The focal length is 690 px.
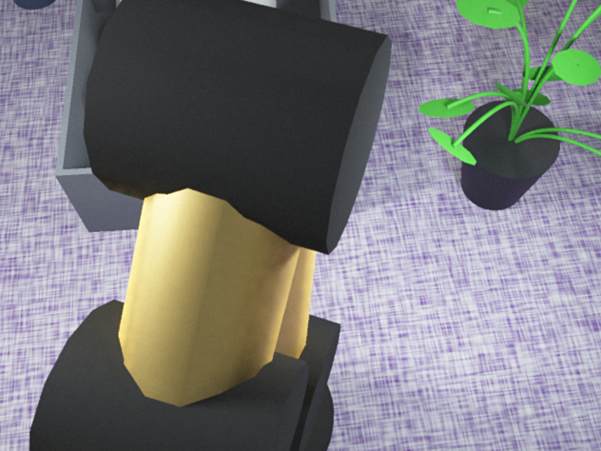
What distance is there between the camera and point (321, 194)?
0.285 m

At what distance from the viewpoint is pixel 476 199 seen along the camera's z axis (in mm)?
790

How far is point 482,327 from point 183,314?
0.486m

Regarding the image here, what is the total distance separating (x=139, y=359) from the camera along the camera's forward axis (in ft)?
1.094

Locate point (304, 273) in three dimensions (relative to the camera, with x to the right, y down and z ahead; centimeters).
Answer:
(0.2, 2.8, 39.8)

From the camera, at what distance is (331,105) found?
0.913 feet

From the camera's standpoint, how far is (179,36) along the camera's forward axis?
293mm

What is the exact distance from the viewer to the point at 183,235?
31.2 cm

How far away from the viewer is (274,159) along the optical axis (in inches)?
11.22

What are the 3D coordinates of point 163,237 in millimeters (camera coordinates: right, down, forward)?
(-64, 6, 319)

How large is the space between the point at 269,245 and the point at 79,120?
51.3 centimetres

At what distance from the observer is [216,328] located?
1.057 ft

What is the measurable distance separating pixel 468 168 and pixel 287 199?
1.650 ft

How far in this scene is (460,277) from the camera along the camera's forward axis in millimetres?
761

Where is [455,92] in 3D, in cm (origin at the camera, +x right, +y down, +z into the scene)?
(20.1, -17.1, 88.6)
